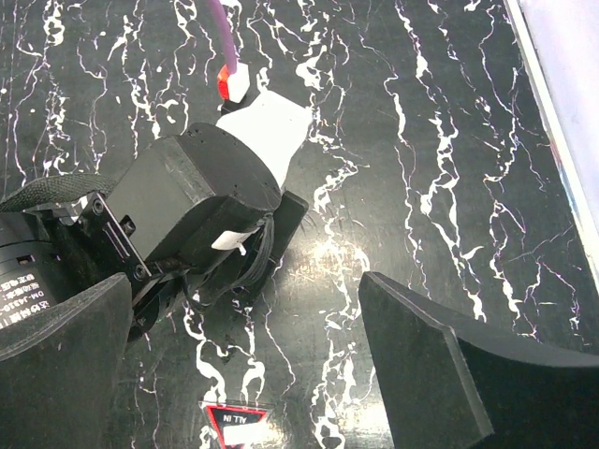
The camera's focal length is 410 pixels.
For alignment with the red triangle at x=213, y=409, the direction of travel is left.
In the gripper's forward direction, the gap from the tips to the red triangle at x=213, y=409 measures three centimetres.
